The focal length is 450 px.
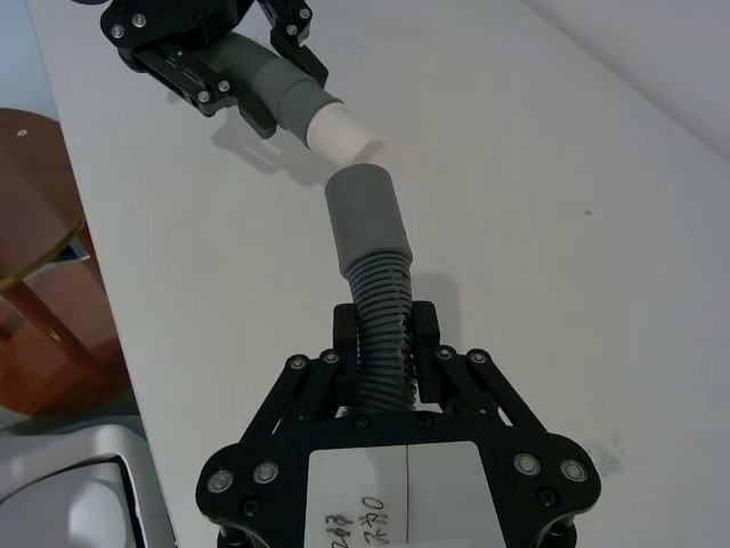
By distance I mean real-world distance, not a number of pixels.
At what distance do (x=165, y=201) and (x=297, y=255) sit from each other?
11.0 centimetres

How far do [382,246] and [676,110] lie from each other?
357 millimetres

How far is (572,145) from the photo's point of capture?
349mm

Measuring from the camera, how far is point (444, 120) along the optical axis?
36.2 centimetres

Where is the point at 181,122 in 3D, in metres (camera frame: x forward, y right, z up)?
(0.363, -0.151, 0.123)

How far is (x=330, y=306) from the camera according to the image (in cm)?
27.9

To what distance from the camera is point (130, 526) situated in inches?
16.53

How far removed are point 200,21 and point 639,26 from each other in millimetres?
390

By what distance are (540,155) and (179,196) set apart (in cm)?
27.2

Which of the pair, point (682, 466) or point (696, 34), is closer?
point (682, 466)

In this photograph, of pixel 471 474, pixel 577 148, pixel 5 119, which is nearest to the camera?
pixel 471 474

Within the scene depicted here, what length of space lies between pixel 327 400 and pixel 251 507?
0.046 m

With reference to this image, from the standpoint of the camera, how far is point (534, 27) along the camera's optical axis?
1.400 feet

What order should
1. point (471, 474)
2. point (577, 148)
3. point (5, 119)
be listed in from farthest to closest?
point (5, 119)
point (577, 148)
point (471, 474)

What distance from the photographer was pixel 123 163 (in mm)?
342

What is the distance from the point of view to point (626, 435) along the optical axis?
0.240 m

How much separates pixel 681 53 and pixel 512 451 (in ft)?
1.378

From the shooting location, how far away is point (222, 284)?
28.8 cm

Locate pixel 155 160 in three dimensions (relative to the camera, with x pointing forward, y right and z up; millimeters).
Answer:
(343, -163, 87)

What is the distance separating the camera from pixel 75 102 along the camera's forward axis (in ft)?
1.243

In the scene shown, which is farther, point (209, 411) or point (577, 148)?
point (577, 148)

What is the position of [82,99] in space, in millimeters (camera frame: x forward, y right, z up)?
(379, -243, 149)

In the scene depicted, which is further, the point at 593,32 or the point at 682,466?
the point at 593,32
